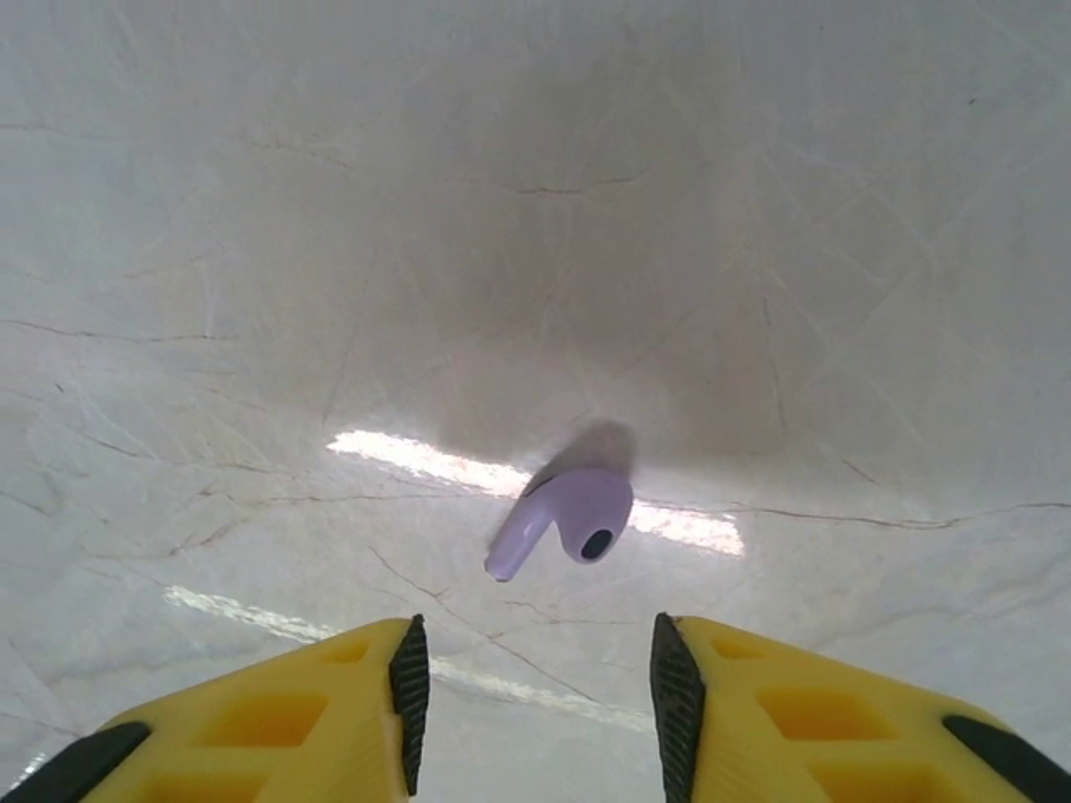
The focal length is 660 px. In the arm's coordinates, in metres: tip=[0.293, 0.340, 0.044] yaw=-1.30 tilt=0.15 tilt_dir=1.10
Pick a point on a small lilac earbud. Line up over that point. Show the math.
Small lilac earbud: pixel (586, 501)
Where the gripper would land: (553, 546)
Error right in the image ≈ 0.006 m
Error up in the image ≈ 0.010 m
Image right, in the arm's axes = (cos(yaw), sin(yaw)) = (cos(-1.30), sin(-1.30)) = (0.267, -0.964)
Image up, in the arm's axes = (-sin(yaw), cos(yaw)) = (0.964, 0.267)
Move = error right × image right + error up × image up = 0.006 × (0.267, -0.964) + 0.010 × (0.964, 0.267) = (0.011, -0.003) m
Goal = tip + move = (0.293, 0.340) + (0.011, -0.003) = (0.304, 0.337) m
Distance to move = √(0.011² + (-0.003)²) = 0.011 m
Lined up to begin with (within 0.02 m)? 0.011 < 0.02, so yes
